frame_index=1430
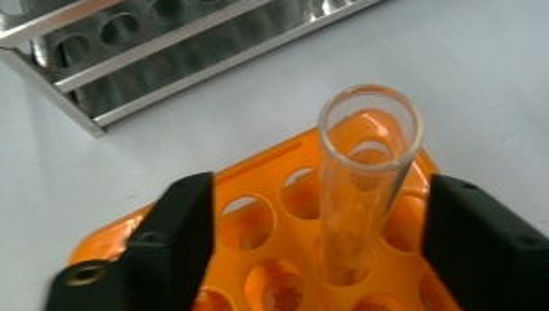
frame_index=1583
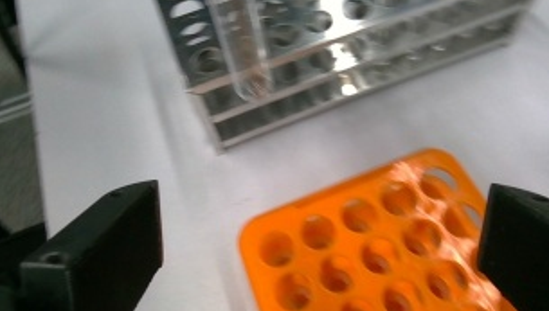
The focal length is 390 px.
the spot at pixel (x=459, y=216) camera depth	192 millimetres
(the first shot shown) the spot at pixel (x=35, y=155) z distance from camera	209 millimetres
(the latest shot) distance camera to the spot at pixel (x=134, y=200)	85 millimetres
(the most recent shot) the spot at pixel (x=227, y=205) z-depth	262 millimetres
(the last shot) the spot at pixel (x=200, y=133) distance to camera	294 millimetres
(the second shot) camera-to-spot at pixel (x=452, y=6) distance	259 millimetres
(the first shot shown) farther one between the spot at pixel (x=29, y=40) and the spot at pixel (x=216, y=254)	the spot at pixel (x=29, y=40)
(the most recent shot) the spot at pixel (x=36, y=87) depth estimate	335 millimetres
